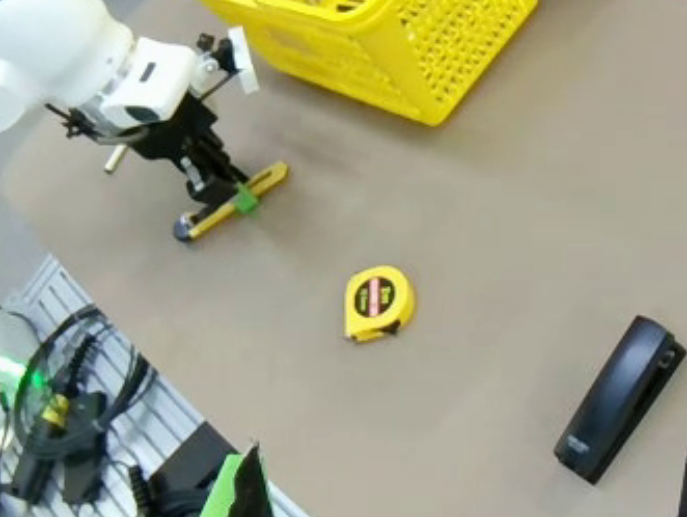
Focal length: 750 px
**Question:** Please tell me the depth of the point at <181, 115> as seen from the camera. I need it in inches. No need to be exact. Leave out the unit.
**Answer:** 26

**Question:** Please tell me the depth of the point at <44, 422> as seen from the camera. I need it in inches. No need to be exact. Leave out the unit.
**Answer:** 39

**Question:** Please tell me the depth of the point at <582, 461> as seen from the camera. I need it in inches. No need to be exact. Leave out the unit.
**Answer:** 19

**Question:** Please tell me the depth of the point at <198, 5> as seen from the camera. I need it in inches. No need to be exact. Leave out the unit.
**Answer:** 43

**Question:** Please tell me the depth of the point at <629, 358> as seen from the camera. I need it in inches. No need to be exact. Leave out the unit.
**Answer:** 19

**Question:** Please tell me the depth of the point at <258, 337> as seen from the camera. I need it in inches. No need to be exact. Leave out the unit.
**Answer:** 28

